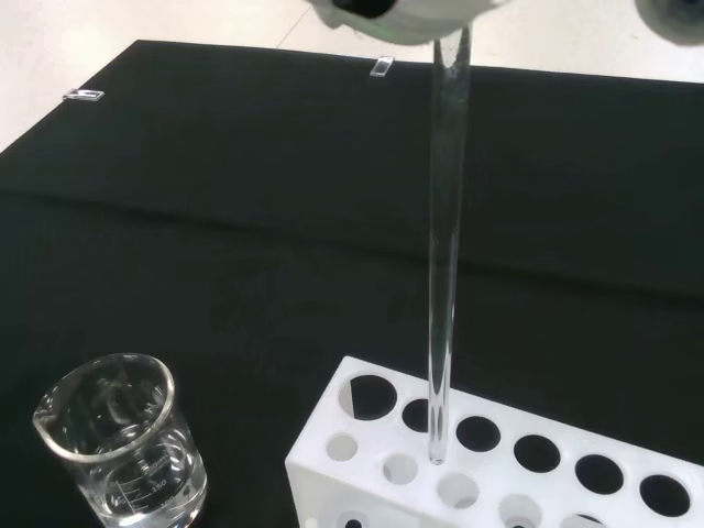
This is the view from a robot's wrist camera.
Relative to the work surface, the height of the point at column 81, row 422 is 0.067 m.
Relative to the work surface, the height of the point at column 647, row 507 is 0.085 m.
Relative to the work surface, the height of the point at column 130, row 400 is 0.065 m.
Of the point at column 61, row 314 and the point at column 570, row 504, the point at column 570, row 504 is higher.
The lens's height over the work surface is 0.376 m.
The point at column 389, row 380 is 0.089 m above the work surface.
